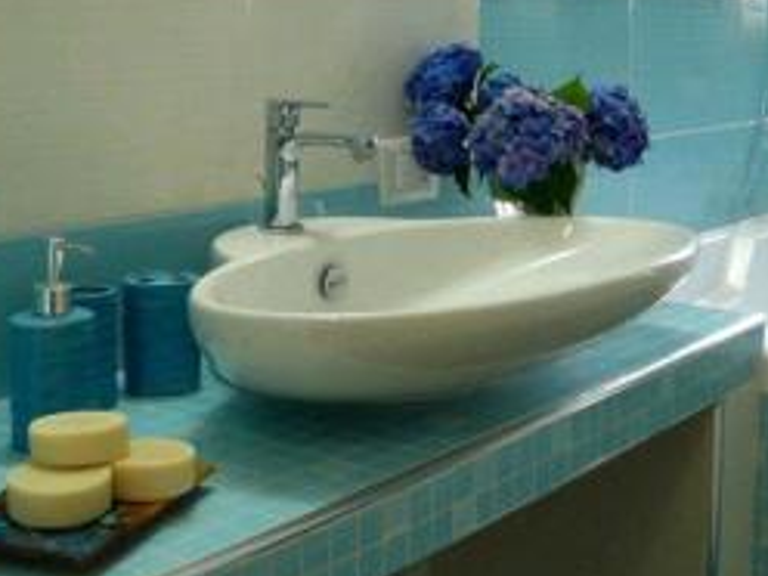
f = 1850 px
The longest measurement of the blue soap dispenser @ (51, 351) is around 0.6 ft.
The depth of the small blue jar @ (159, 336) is 5.4 ft.
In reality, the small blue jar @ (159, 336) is 0.2 ft wide.
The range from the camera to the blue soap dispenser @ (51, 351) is 5.0 ft.
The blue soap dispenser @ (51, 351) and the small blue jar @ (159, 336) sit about 0.5 ft from each other.
